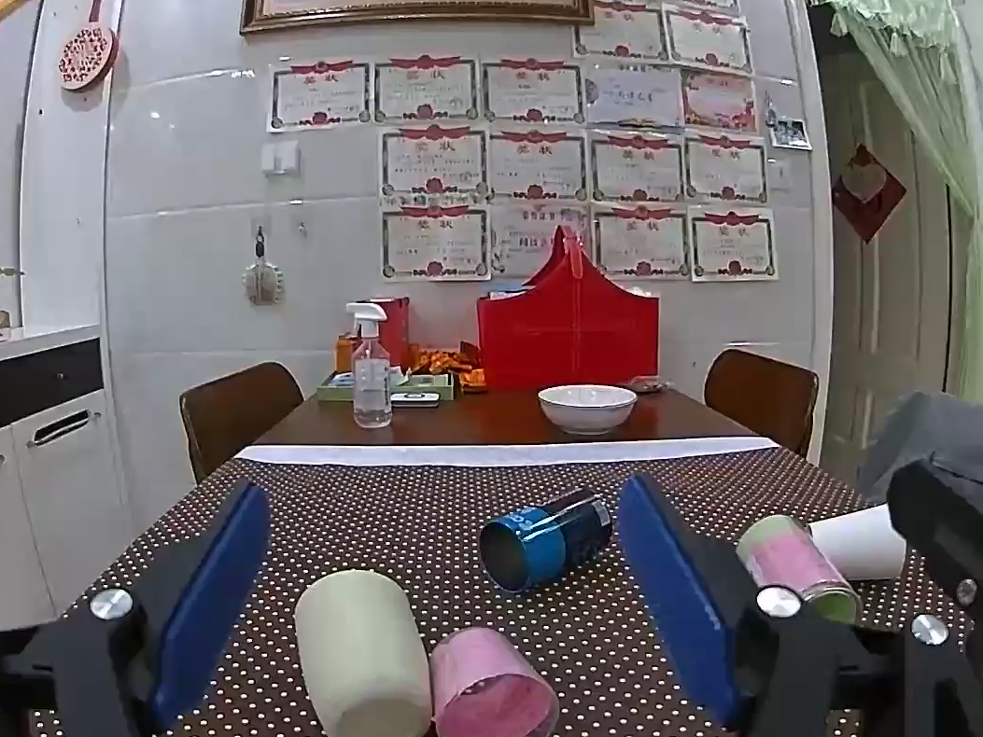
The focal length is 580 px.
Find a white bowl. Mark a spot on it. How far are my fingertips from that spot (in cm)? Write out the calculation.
Where the fingertips would meet: at (438, 488), depth ~ 13.1 cm
White bowl: at (588, 408), depth ~ 90.4 cm
Forward = object depth - fingertip depth = 90.4 - 13.1 = 77.3 cm
Right of the fingertips ~ 24.1 cm
Down from the fingertips ~ 7.8 cm
Distance = sqrt(forward**2 + right**2 + down**2) = sqrt(77.3**2 + 24.1**2 + 7.8**2) = 81.3 cm
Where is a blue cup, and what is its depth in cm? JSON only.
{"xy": [546, 540], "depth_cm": 44.8}
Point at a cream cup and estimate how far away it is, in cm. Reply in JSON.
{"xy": [364, 661], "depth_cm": 27.2}
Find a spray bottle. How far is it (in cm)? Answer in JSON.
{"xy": [372, 368], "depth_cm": 101.0}
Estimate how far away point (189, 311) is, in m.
1.498
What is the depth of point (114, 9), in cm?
137.6
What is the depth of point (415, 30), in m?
1.408
